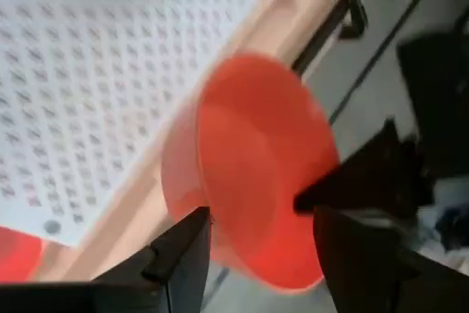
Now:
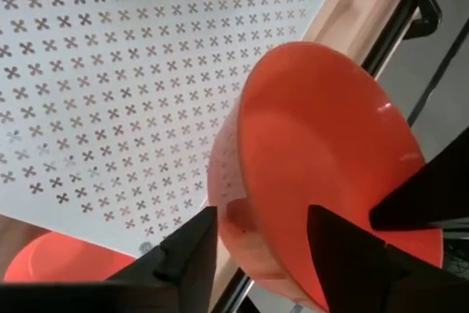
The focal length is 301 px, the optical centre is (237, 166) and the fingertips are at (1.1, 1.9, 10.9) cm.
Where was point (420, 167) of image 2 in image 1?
[335, 166]
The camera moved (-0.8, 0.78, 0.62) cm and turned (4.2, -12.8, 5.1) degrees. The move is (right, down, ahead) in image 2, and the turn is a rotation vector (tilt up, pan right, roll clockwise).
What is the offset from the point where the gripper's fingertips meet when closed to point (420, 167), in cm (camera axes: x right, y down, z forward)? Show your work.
Same point in image 1: (335, 166)
Lens distortion: too large to triangulate
Estimated depth ≈ 15.8 cm
Right of the camera = (x - centre x) · depth / focal length = (420 - 237) · 15.8 / 301 = 9.6 cm
Down from the camera = (y - centre y) · depth / focal length = (167 - 166) · 15.8 / 301 = 0.1 cm
Offset = (right, down, depth) - fingertips = (9.6, 0.1, 15.8) - (1.1, 1.9, 10.9) = (8.5, -1.8, 4.9) cm
If I closed now, would that point be between the fingertips? no
